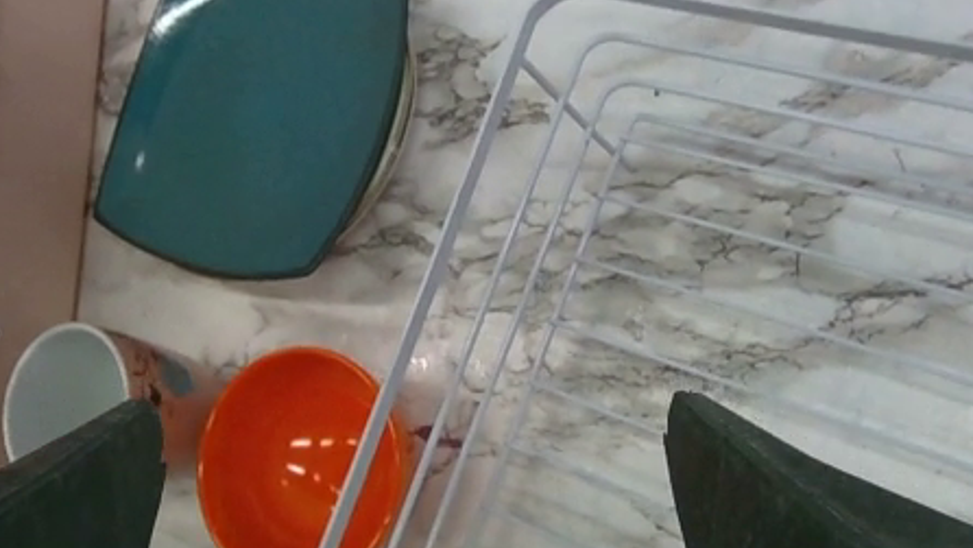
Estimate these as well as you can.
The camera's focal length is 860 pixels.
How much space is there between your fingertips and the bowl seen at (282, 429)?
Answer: 11.7 inches
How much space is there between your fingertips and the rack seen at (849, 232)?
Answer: 11.3 inches
